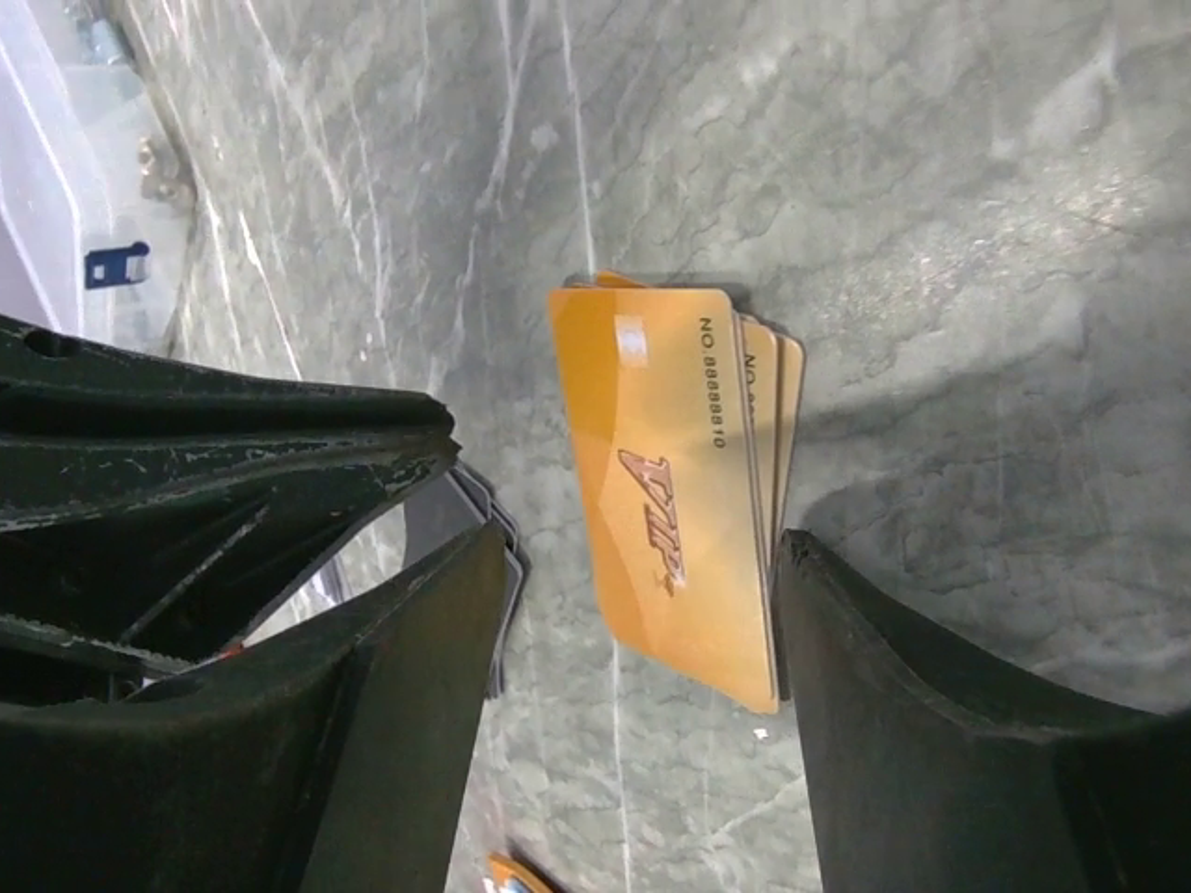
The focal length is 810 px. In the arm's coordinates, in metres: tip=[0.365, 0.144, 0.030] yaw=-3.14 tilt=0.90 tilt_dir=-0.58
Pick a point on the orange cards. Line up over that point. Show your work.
Orange cards: at (669, 493)
Going straight down, the gripper lands at: (712, 508)
Error right in the picture ≈ -0.012 m
Error up in the picture ≈ -0.001 m
Picture right, in the arm's axes = (cos(yaw), sin(yaw)) = (cos(-3.14), sin(-3.14)) = (-1.000, -0.002)
Picture up, in the arm's axes = (-sin(yaw), cos(yaw)) = (0.002, -1.000)
Move = error right · picture right + error up · picture up = -0.012 · (-1.000, -0.002) + (-0.001) · (0.002, -1.000) = (0.012, 0.001) m
Goal = tip + move = (0.365, 0.144) + (0.012, 0.001) = (0.377, 0.145) m
Length of the move = √(0.012² + 0.001²) = 0.012 m
Lined up before moving (within 0.02 m)? 0.012 < 0.02, so yes
